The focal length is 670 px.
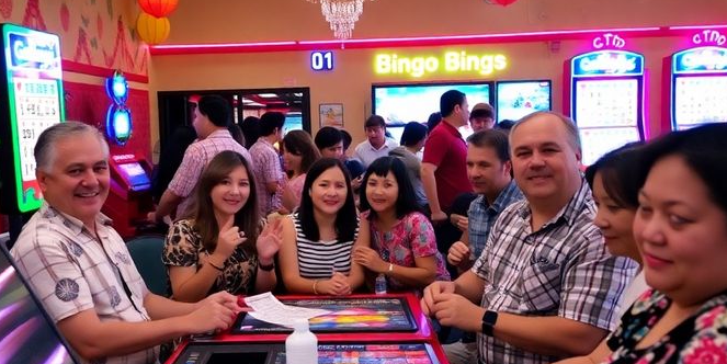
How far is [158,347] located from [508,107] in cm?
643

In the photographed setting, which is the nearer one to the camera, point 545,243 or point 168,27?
point 545,243

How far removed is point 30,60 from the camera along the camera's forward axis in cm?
305

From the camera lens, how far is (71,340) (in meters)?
1.87

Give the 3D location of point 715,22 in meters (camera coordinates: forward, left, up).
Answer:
(8.62, -4.29, 1.95)

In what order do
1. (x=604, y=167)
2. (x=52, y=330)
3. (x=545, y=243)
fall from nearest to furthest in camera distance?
(x=52, y=330), (x=604, y=167), (x=545, y=243)

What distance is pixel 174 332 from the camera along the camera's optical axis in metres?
1.96

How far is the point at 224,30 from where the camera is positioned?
8.30 m

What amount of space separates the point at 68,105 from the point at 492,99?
4.75 metres

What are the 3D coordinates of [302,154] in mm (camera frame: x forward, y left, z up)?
(4710, 435, 196)

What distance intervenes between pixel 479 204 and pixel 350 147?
16.8 ft

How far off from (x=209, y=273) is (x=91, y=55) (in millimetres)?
4084

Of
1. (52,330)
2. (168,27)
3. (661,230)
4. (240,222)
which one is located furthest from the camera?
(168,27)

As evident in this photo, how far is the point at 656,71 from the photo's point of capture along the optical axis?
8596 millimetres

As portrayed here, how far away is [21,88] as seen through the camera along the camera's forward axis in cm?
297

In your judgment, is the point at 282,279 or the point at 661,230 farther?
the point at 282,279

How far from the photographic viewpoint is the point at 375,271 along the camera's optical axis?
9.59ft

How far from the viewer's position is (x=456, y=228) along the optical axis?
4.22 metres

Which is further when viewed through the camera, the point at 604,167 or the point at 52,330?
the point at 604,167

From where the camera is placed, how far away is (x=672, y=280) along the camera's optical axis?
1.03m

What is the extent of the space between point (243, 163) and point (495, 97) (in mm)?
5540

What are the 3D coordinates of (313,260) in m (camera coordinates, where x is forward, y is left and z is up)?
(3.03, 0.23, -0.35)

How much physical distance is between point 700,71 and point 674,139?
7.57 metres
